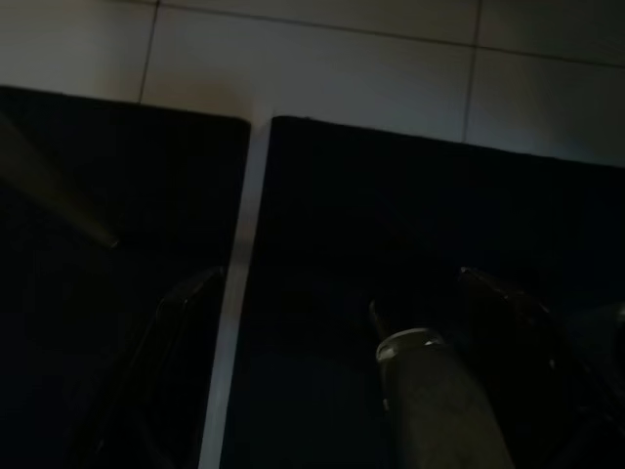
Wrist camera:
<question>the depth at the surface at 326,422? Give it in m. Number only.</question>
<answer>0.569</answer>
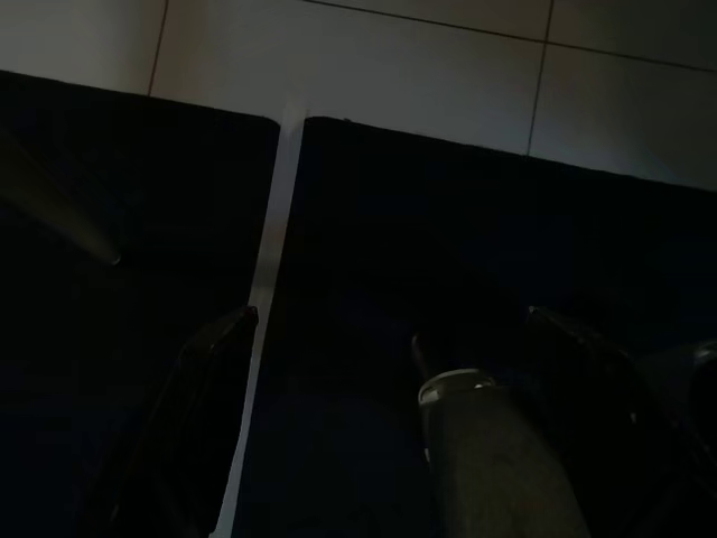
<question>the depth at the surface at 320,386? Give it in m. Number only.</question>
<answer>0.570</answer>
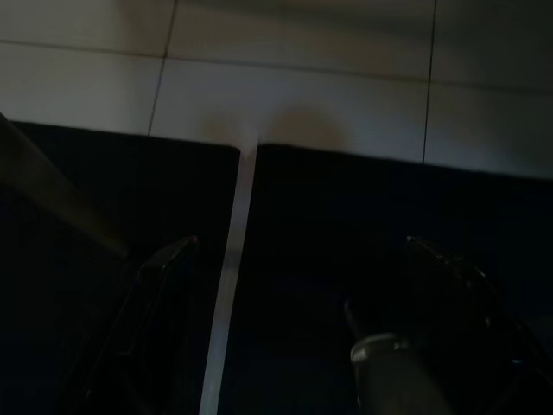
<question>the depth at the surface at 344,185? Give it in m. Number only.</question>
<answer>0.621</answer>
